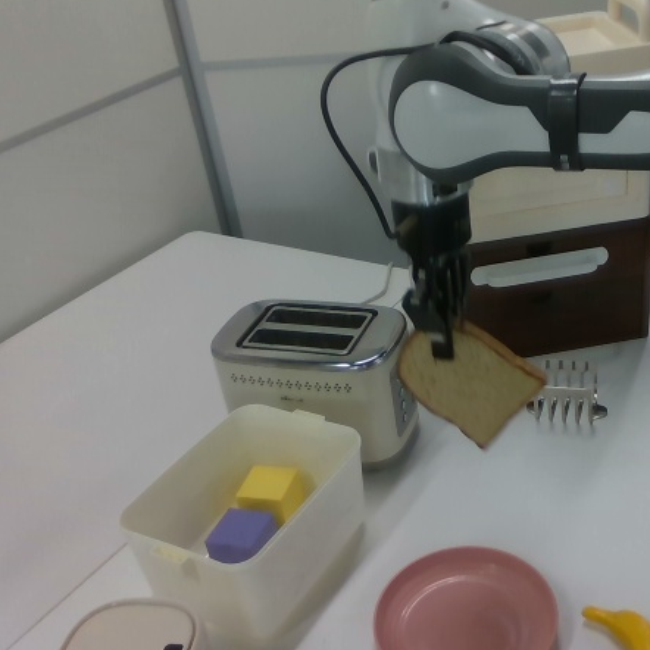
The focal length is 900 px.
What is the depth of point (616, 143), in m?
0.620
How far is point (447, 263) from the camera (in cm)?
88.4
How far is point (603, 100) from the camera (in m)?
0.611
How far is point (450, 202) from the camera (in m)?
0.836
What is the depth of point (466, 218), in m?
0.848
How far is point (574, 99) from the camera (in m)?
0.617
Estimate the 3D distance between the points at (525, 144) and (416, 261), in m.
0.231
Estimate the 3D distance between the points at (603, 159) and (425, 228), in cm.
23.9
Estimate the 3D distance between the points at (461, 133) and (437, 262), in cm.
22.0
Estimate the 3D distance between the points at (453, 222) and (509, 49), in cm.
18.6
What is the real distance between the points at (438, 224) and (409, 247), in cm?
3.9
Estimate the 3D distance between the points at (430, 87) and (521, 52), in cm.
9.6
